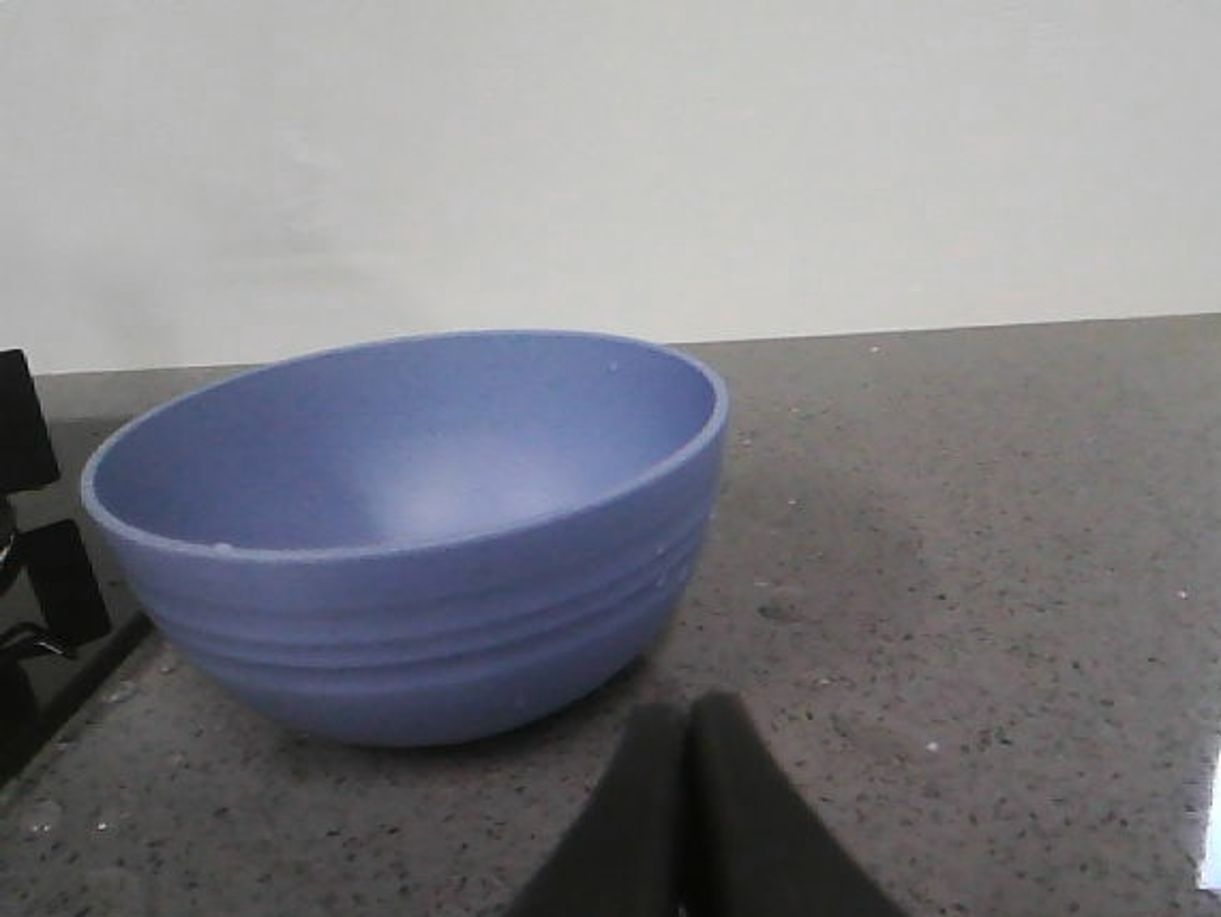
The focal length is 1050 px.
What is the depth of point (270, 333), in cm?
58.2
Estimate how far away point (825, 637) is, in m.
0.289
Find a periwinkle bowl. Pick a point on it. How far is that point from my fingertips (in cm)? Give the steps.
Where the fingertips would meet: pixel (700, 776), depth ≈ 11.7 cm
Periwinkle bowl: pixel (493, 551), depth ≈ 19.3 cm
Ahead = object depth - fingertip depth = 19.3 - 11.7 = 7.6 cm
Right of the fingertips ≈ -3.8 cm
Down from the fingertips ≈ -2.1 cm
Total distance = √(ahead² + right² + down²) = √(7.6² + (-3.8)² + (-2.1)²) = 8.8 cm
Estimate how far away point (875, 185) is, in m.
0.557
